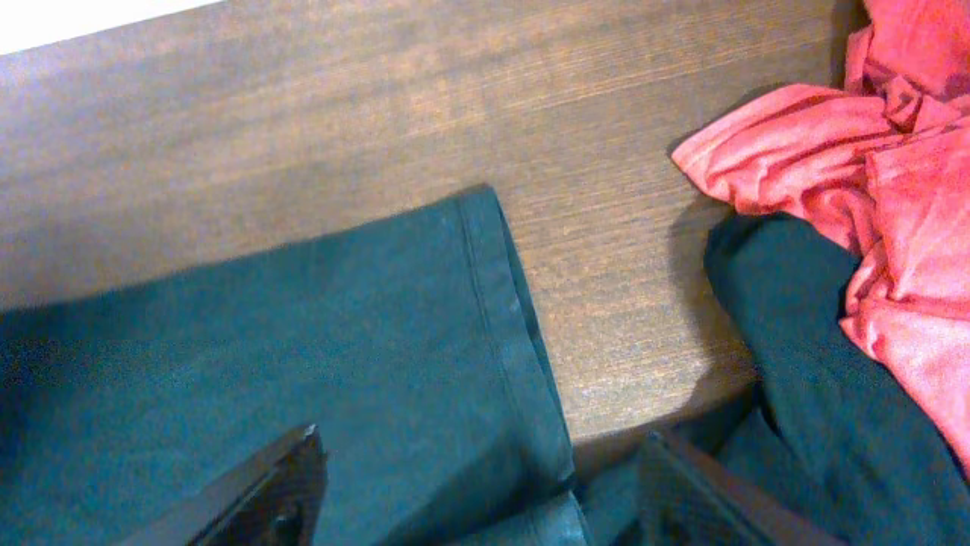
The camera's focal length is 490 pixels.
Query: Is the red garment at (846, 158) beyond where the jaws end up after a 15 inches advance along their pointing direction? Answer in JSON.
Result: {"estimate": false}
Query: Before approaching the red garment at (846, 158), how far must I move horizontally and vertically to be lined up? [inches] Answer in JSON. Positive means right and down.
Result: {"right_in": 8.1, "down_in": -0.6}
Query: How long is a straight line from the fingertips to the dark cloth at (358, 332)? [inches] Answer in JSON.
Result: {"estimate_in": 8.5}
